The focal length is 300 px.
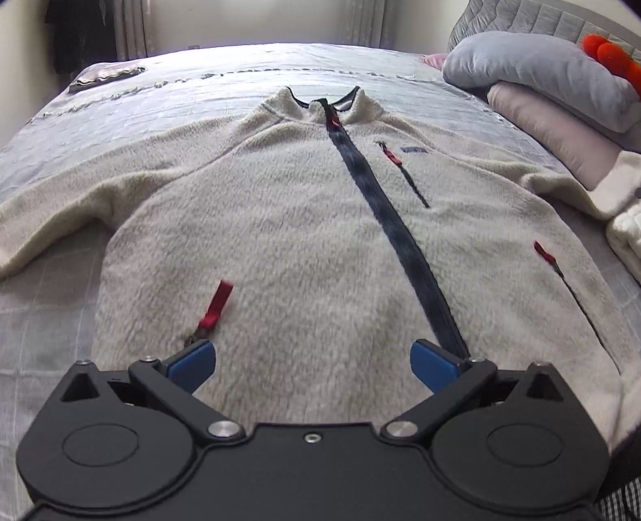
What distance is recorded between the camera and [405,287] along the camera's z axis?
0.238m

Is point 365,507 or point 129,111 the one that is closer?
point 365,507

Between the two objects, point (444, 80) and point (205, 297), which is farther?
point (444, 80)

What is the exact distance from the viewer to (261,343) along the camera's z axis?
19.2cm

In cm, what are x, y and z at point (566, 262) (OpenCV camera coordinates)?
(30.7, 0.0, 28.1)

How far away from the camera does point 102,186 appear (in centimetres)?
24.0

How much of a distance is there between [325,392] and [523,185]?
42.0 cm

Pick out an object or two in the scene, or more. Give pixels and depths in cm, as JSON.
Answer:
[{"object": "cream fleece jacket", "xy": [286, 223], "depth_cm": 27.4}, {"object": "dark zipper", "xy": [383, 215], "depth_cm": 30.4}, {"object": "bed", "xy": [155, 84], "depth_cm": 63.6}]

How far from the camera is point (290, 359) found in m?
0.187

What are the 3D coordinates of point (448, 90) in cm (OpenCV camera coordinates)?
(42.4, -56.1, 81.2)

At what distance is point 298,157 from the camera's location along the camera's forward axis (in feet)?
1.187

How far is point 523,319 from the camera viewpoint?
0.222 metres

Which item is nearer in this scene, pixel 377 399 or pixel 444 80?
pixel 377 399

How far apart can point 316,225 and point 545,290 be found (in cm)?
24.9

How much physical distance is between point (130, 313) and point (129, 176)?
16.1 cm

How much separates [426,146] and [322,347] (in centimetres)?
37.4

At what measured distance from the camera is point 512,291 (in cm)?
24.4

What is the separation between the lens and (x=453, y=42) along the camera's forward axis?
131.1cm
